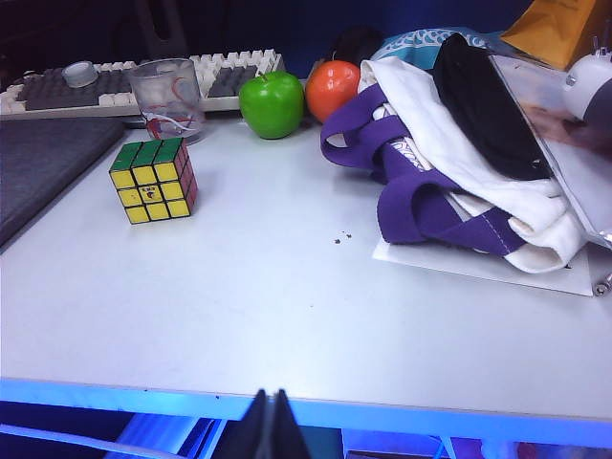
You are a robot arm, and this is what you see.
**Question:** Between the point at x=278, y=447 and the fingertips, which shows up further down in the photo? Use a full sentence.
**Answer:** In the photo, the point at x=278, y=447 appears further down.

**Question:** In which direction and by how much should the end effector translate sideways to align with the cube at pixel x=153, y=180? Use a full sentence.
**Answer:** The off-center distance of the cube at pixel x=153, y=180 from the gripper centerline is 13.7 cm to the left.

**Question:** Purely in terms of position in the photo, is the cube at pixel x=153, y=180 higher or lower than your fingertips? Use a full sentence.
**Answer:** The cube at pixel x=153, y=180 is higher in the photo.

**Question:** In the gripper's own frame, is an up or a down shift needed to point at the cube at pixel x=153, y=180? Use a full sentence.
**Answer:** In the gripper frame, the vertical direction toward the cube at pixel x=153, y=180 is down.

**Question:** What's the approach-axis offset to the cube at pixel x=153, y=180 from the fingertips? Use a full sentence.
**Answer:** Only counting the approach direction, the cube at pixel x=153, y=180 is forward of the fingertip plane by 28.6 cm.

